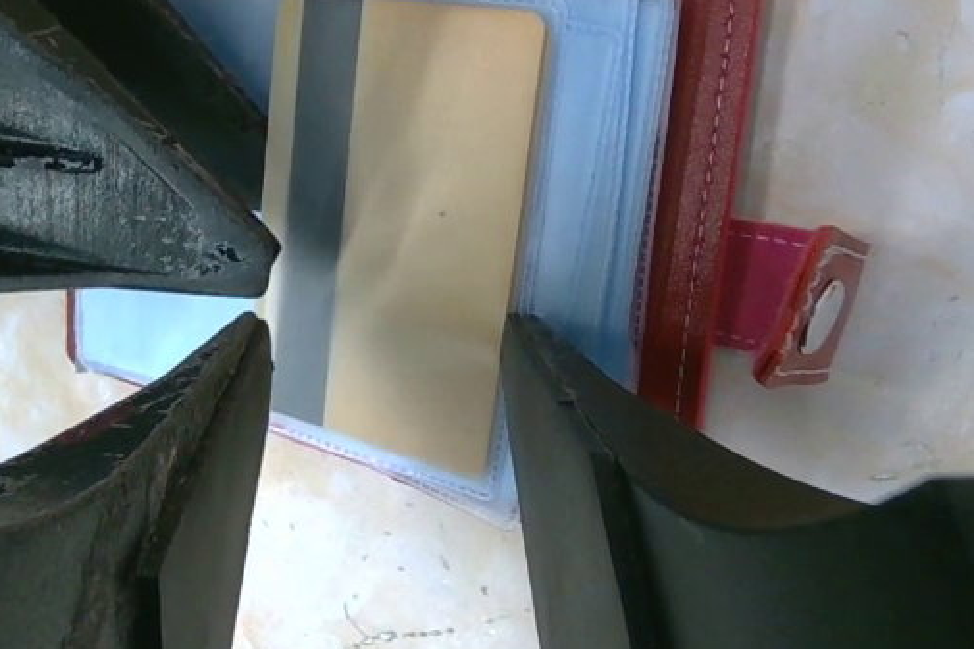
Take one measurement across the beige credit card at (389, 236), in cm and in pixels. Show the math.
Real size ≈ 8.7 cm
Edges: (367, 444), (415, 3)
Apparent size = sqrt((415 - 367)^2 + (444 - 3)^2) = 444 px
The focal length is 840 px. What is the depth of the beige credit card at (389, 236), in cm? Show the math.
Depth = focal length * real size / apparent size = 840 * 8.7 / 444 = 16.5 cm
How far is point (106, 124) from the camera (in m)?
0.132
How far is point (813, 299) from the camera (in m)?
0.130
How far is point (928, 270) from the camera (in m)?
0.124
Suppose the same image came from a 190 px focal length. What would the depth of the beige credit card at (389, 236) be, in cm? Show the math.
Depth = focal length * real size / apparent size = 190 * 8.7 / 444 = 3.7 cm
